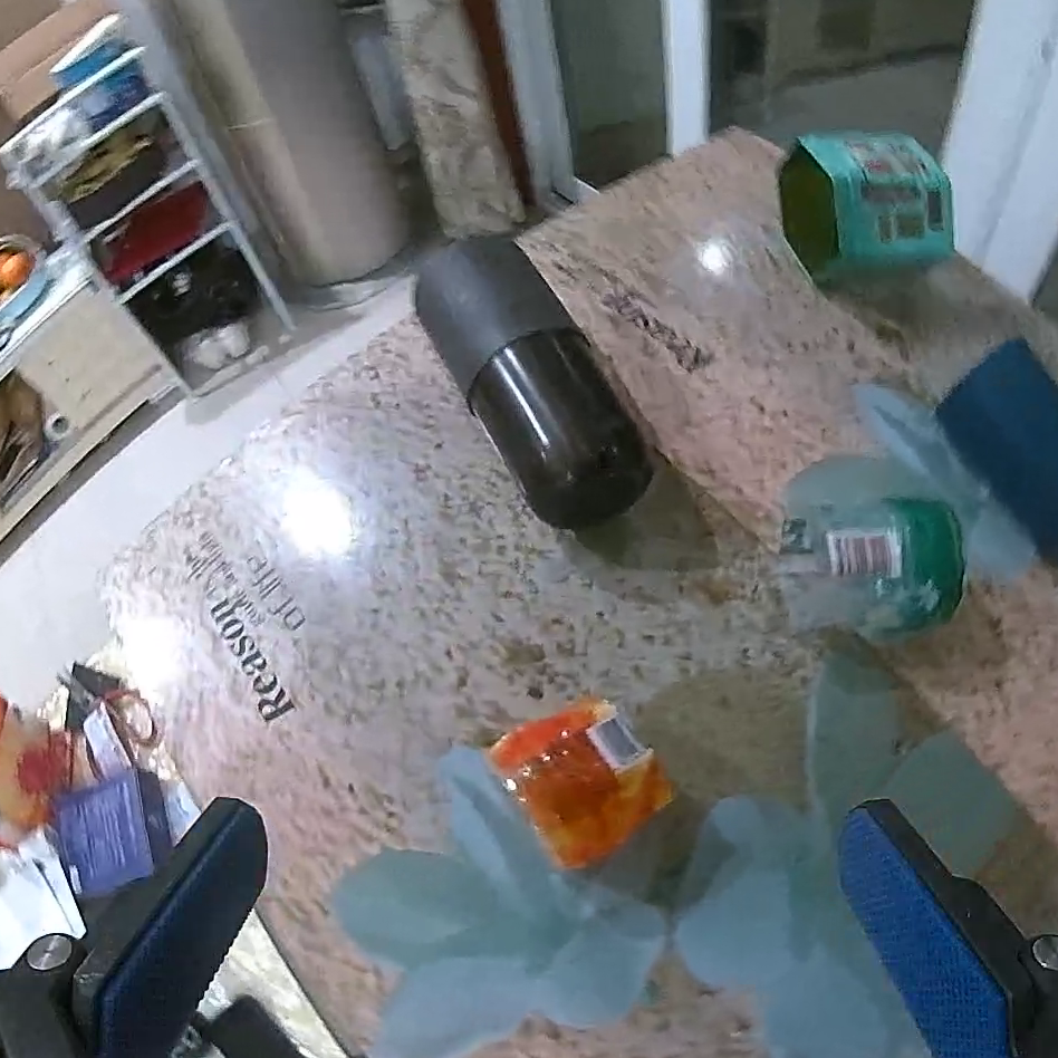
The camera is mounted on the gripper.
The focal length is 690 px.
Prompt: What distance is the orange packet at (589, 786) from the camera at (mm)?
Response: approximately 255 millimetres

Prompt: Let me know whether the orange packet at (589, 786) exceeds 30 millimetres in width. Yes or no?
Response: yes

